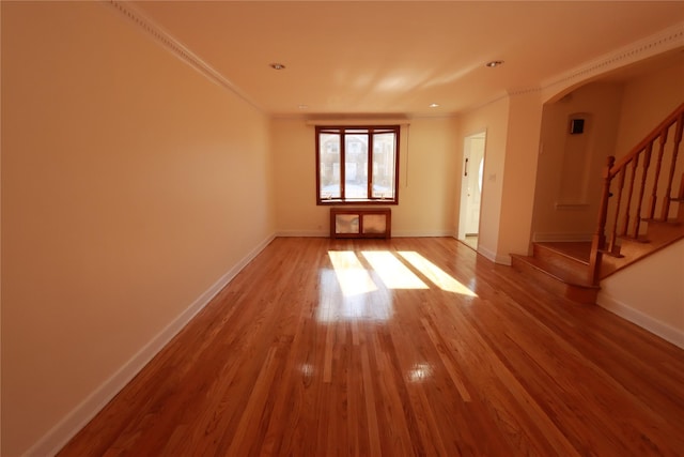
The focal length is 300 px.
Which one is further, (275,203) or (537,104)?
(275,203)

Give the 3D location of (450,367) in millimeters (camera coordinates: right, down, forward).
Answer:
(784, 1004, 2148)

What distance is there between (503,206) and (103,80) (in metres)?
4.66

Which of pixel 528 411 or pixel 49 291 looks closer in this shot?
pixel 49 291

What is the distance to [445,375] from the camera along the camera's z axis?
81.4 inches

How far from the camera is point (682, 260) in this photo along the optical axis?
244cm

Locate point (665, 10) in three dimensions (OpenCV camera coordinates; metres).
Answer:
(2.32, -1.57, 2.14)

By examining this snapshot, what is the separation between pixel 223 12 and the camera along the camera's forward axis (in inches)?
82.8

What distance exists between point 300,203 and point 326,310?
3719 mm

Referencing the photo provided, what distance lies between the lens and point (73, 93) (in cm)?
158

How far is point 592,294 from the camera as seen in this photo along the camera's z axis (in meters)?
3.21

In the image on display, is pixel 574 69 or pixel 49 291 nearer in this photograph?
pixel 49 291

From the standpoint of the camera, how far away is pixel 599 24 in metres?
2.32

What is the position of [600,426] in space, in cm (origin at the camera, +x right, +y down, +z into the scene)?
(143, 110, 165)

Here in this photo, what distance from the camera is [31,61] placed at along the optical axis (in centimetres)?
136

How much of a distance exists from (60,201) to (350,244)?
467cm

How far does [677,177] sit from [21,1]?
598 cm

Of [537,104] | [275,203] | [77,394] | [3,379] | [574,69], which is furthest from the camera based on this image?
[275,203]

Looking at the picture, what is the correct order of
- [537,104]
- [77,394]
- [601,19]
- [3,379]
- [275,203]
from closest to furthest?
[3,379]
[77,394]
[601,19]
[537,104]
[275,203]

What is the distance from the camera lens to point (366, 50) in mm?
2762

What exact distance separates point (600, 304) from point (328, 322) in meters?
2.91

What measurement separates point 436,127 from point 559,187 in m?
2.54

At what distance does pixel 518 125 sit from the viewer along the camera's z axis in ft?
13.6
